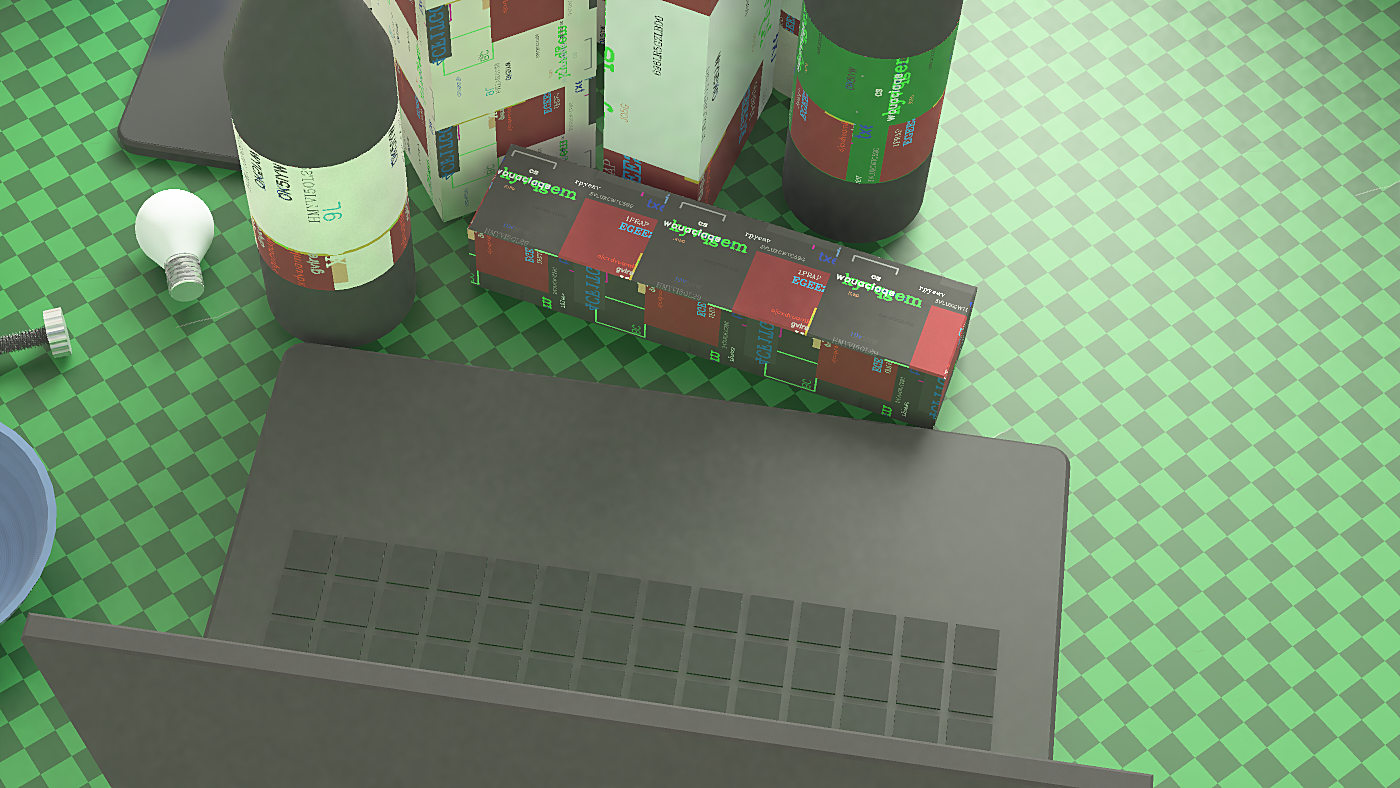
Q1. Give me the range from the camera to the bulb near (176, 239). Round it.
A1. about 92 cm

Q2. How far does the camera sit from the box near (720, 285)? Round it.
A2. about 90 cm

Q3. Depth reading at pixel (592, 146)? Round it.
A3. about 97 cm

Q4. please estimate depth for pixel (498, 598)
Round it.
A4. about 86 cm

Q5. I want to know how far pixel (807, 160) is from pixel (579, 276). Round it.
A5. about 10 cm

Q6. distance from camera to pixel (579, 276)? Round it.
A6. about 91 cm

